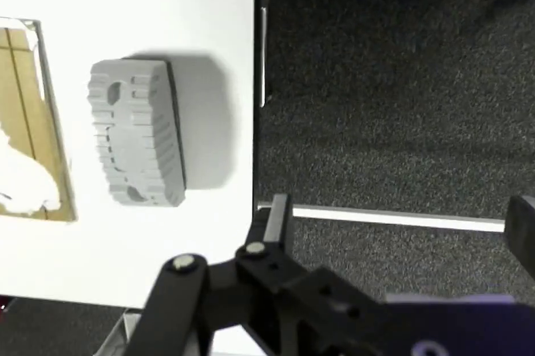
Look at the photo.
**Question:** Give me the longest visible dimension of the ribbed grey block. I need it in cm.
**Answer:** 13 cm or so.

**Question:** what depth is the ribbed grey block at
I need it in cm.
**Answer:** That's 33 cm.

